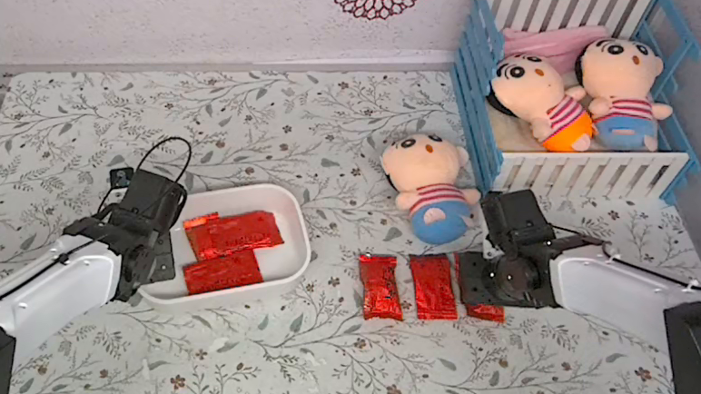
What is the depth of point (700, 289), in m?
0.530
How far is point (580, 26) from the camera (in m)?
1.130
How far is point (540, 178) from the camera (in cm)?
102.8
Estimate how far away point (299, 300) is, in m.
0.949
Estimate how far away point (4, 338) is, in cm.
46.9
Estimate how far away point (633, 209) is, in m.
1.051
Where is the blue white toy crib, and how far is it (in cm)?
(634, 7), 110.4 cm
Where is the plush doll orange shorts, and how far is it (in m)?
(532, 90), 1.030 m
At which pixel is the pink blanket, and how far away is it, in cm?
(561, 48), 111.7 cm
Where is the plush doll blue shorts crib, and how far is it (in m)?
(618, 75), 1.020 m
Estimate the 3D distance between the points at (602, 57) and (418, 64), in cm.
33.5
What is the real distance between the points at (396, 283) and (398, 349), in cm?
9.5
